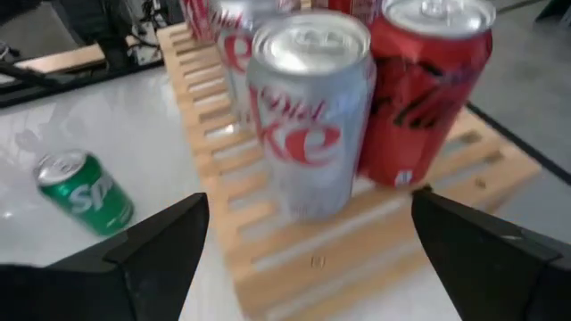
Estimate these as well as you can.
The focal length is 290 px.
Depth to the point at (x=500, y=20), please. (Unit: centimeters) Digits only.

226.7

Which object lies further away from the lens, the point at (x=55, y=116) or the point at (x=260, y=63)?

point at (x=55, y=116)

Check which of the point at (x=433, y=115) and the point at (x=492, y=154) is farther from the camera.

point at (x=492, y=154)

